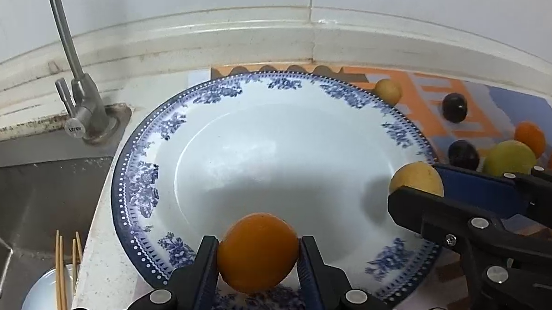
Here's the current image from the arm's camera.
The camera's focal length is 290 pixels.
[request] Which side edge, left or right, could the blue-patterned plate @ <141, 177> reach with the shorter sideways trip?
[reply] left
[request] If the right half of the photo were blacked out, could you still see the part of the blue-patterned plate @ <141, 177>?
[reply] yes
